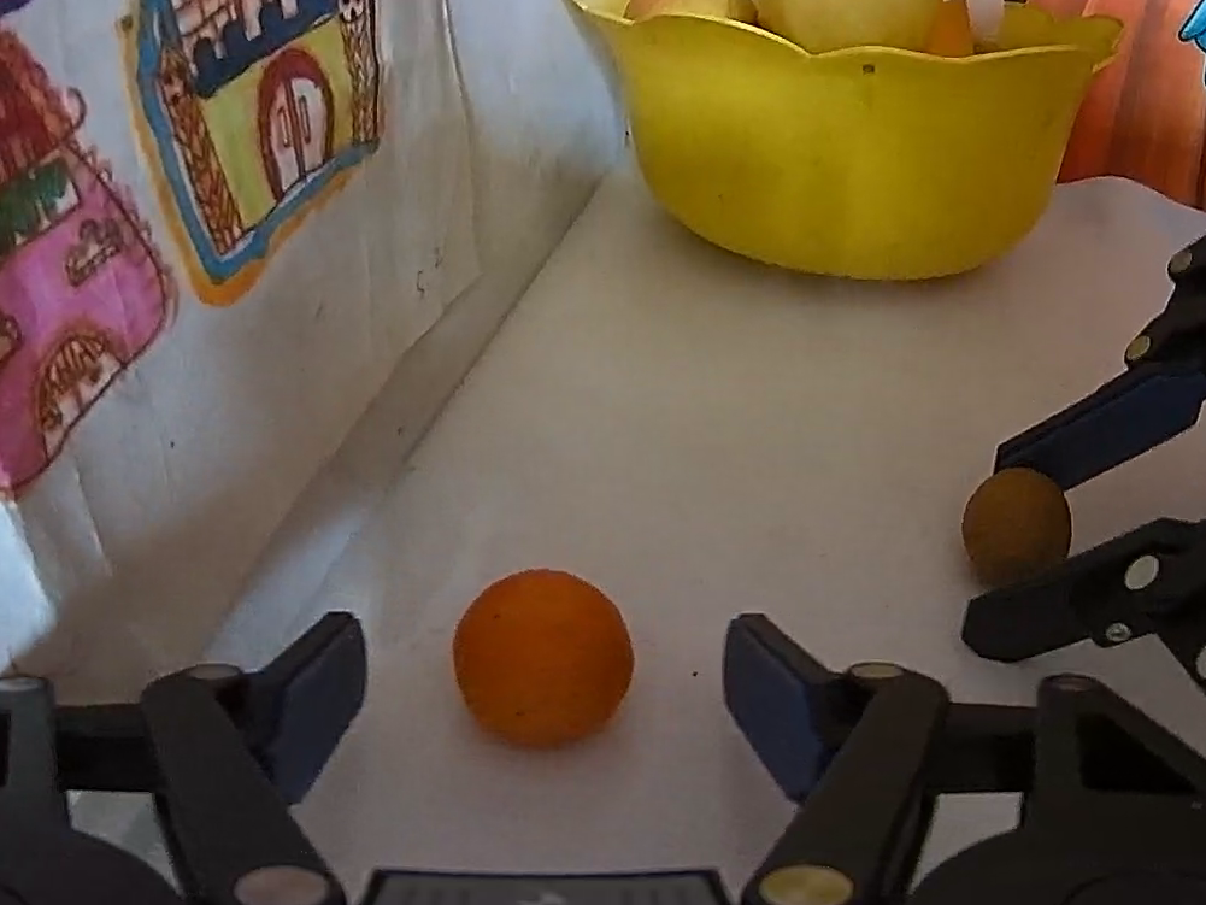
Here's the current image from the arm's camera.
farther object (the yellow bowl | the small orange fruit seen at [545, 658]): the yellow bowl
true width of the small orange fruit seen at [545, 658]: 32mm
